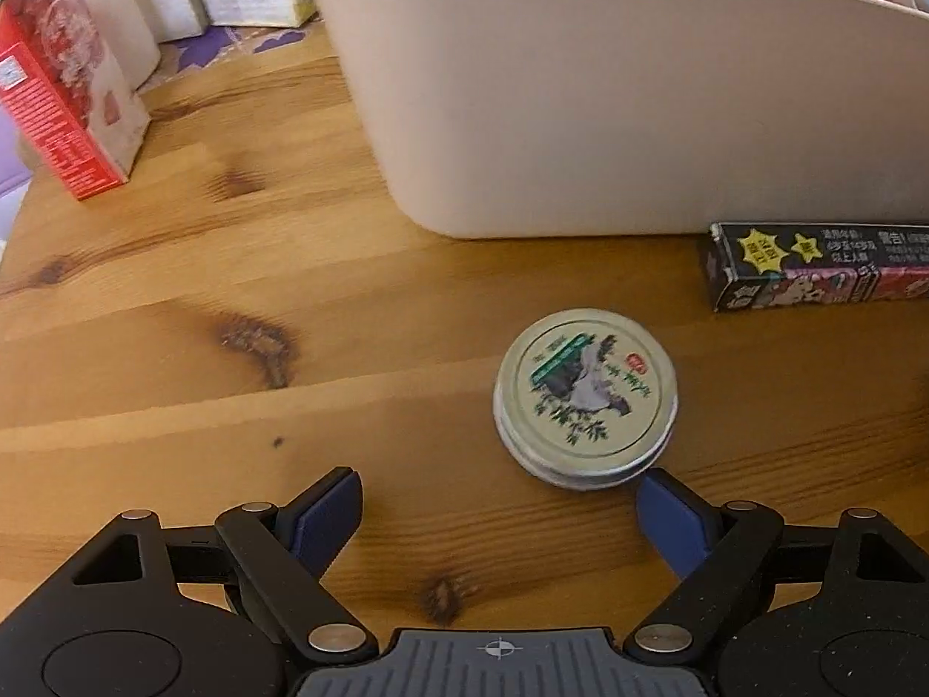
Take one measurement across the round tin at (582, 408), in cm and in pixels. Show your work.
Real size ≈ 5.3 cm
Endpoints: (559, 486), (612, 313)
Size in the image = √((612 − 559)² + (486 − 313)²) = 181 px
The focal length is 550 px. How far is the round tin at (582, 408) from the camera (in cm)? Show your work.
Depth = focal length × real size ÷ size in the image = 550 × 5.3 ÷ 181 = 16.1 cm
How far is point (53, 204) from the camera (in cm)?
21.7
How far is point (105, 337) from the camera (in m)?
0.181
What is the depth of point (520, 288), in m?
0.190
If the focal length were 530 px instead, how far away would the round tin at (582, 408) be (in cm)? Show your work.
Depth = focal length × real size ÷ size in the image = 530 × 5.3 ÷ 181 = 15.5 cm
